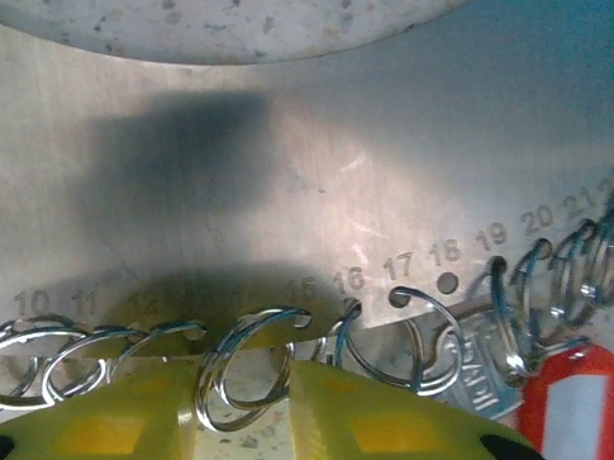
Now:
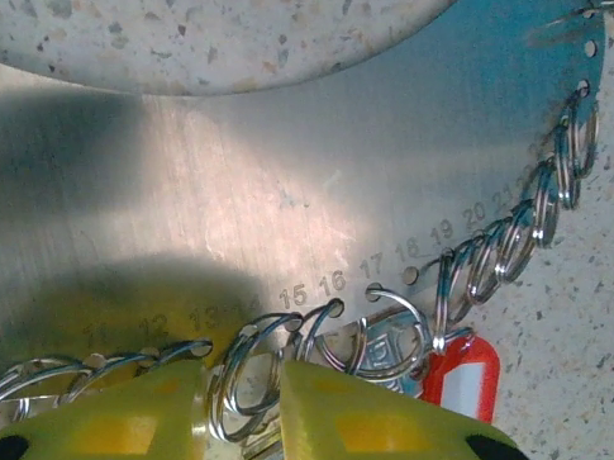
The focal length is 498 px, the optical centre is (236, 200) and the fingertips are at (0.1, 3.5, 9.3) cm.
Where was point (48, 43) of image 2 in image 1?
[105, 23]
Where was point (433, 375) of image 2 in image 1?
[534, 385]
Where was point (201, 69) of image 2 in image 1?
[258, 40]
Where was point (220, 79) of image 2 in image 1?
[278, 49]
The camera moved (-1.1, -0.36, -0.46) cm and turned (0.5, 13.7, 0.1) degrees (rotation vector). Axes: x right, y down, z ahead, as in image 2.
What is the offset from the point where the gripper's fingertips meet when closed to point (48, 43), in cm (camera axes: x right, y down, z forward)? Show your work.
Match in image 1: (105, 23)
Lens distortion: small
With the camera's turn undone = (105, 23) rotated by (-0.5, -13.7, -0.1) degrees = (-33, 11)
Shift in x = -33 - 48 = -81 px
Pixels from centre = -33 - 236 = -269 px
Depth = (focal length × move right - pixels from centre × move ahead) / shift = (498 × (-1.1) - (-269) × (-0.46)) / (-81) = (-547.8 - 123.74) / (-81) = -671.54 / (-81) = 8.3 cm
Right of the camera = (x - centre x) × depth / focal length = (48 - 236) × 8.3 / 498 = -3.1 cm
Down from the camera = (y - centre y) × depth / focal length = (43 - 200) × 8.3 / 498 = -2.6 cm
From the fingertips = (right, down, depth) - fingertips = (-3.1, -2.6, 8.3) - (0.1, 3.5, 9.3) = (-3.2, -6.1, -1.0) cm
Between the fingers? no
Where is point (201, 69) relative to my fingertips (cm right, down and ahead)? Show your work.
Match in image 1: (258, 40)
Lens distortion: small
With the camera's turn undone = (258, 40) rotated by (-0.5, -13.7, -0.1) degrees = (137, 42)
Shift in x = 137 - 201 = -64 px
Pixels from centre = 137 - 236 = -99 px
Depth = (focal length × move right - pixels from centre × move ahead) / shift = (498 × (-1.1) - (-99) × (-0.46)) / (-64) = (-547.8 - 45.54) / (-64) = -593.34 / (-64) = 9.3 cm
Right of the camera = (x - centre x) × depth / focal length = (201 - 236) × 9.3 / 498 = -0.7 cm
Down from the camera = (y - centre y) × depth / focal length = (69 - 200) × 9.3 / 498 = -2.4 cm
From the fingertips = (right, down, depth) - fingertips = (-0.7, -2.4, 9.3) - (0.1, 3.5, 9.3) = (-0.8, -5.9, 0.0) cm
Between the fingers? no
